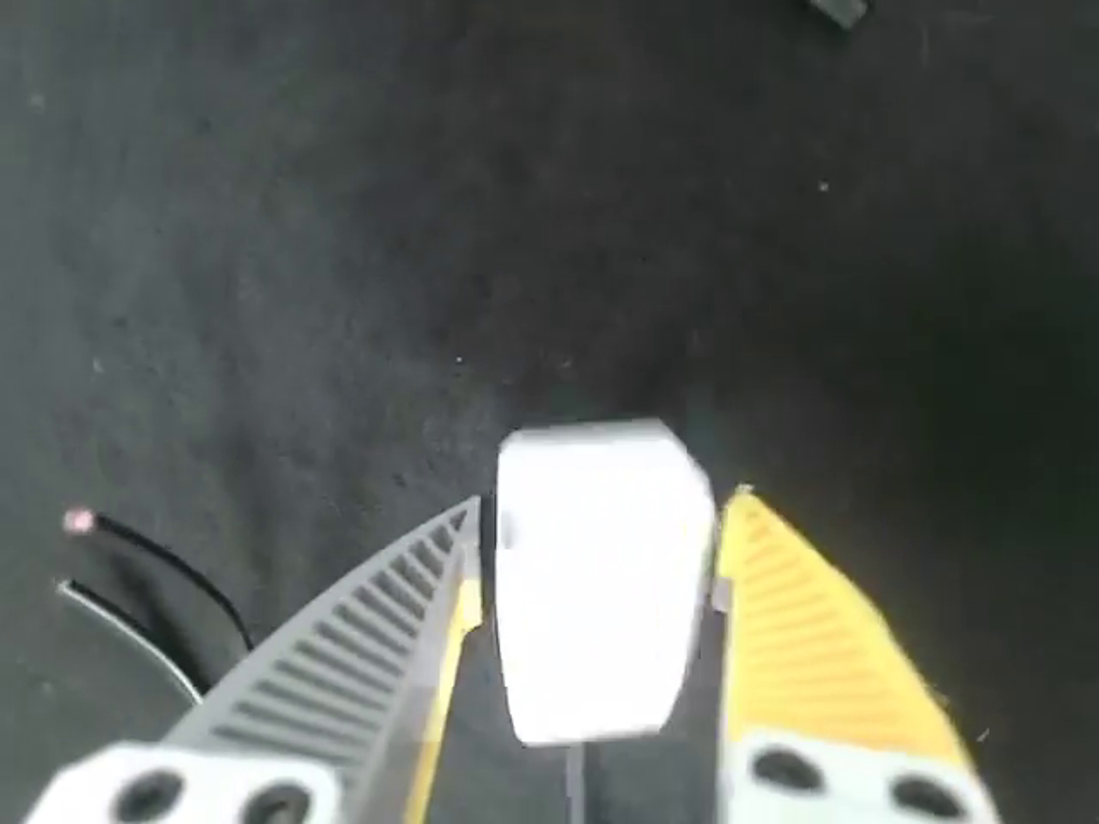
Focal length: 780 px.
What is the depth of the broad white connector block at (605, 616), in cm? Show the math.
Physical size ≈ 4.9 cm
Edges: (605, 424), (605, 737)
Size in pixels = 737 − 424 = 313 px
Distance from the camera = focal length × physical size ÷ size in pixels = 780 × 4.9 ÷ 313 = 12.2 cm
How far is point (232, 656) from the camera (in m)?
0.171
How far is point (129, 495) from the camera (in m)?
0.160
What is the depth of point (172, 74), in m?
0.133
